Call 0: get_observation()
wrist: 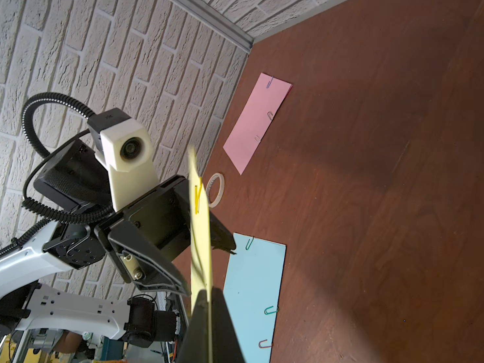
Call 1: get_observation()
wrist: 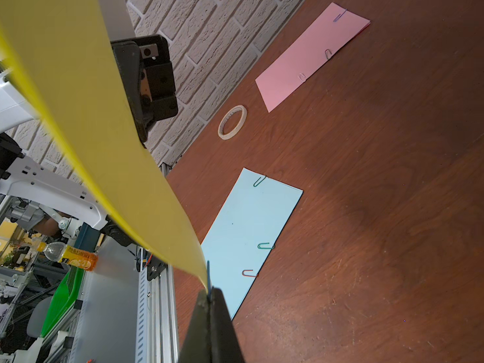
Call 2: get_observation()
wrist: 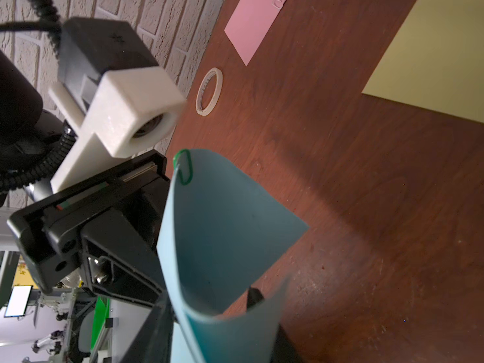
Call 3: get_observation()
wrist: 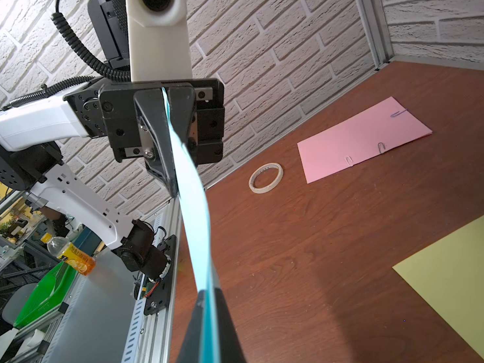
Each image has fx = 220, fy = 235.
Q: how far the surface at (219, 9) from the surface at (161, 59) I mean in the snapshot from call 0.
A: about 21.4 cm
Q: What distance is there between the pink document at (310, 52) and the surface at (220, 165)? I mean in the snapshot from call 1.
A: about 28.5 cm
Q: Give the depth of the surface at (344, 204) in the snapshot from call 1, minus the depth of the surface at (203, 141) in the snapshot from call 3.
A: 7.7 cm
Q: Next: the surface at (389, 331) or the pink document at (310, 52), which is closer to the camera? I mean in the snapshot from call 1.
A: the surface at (389, 331)
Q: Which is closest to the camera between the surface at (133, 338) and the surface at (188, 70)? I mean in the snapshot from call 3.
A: the surface at (188, 70)
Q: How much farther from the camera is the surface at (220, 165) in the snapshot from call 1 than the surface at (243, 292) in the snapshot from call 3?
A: 11.9 cm
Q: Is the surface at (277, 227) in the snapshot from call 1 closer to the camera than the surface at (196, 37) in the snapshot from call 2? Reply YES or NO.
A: YES
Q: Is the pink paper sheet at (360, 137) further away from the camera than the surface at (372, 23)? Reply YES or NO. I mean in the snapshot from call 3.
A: NO
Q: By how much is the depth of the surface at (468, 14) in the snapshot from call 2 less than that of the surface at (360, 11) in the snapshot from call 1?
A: 26.3 cm
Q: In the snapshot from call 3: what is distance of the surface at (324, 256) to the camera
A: about 36.3 cm
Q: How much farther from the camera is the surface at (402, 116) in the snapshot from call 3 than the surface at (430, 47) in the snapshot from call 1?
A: 16.5 cm
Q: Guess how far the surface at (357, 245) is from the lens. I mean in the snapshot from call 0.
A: about 27.6 cm
